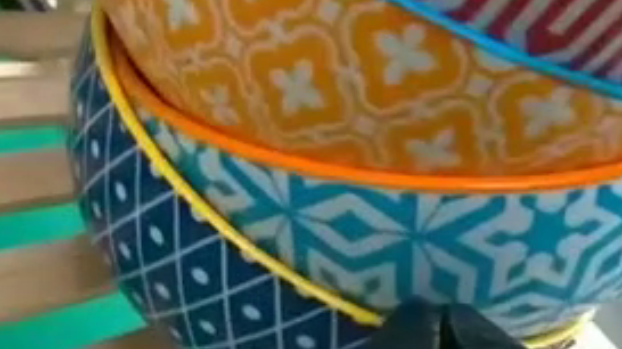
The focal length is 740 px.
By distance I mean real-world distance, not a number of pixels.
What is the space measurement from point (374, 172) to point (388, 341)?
0.071 feet

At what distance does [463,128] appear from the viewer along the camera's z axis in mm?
90

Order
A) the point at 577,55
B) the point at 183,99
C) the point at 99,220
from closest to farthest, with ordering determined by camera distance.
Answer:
the point at 577,55
the point at 183,99
the point at 99,220

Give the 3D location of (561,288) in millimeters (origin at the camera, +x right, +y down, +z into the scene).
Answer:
(37, 17, 105)

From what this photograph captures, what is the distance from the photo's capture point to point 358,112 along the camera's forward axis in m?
0.091

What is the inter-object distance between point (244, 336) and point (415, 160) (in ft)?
0.141

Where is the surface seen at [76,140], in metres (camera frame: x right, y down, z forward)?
(-0.041, -0.006, 0.137)

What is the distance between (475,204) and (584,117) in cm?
1.7

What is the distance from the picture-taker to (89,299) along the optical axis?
0.163 metres

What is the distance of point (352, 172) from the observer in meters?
0.096

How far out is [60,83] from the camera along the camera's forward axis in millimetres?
209

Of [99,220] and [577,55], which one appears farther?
[99,220]

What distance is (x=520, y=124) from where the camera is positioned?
0.089 m

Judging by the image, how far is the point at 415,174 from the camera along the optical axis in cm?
9.5

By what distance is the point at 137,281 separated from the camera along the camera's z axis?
126 mm

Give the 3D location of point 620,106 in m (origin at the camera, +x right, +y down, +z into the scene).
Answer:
(0.038, -0.008, 0.089)

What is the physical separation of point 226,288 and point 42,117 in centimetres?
10.4

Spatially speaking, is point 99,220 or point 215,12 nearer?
point 215,12

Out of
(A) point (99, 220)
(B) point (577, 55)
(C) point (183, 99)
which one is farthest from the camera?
(A) point (99, 220)

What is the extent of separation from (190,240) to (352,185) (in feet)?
0.100

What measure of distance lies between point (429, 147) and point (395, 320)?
0.023 meters

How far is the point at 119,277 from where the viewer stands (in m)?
0.132
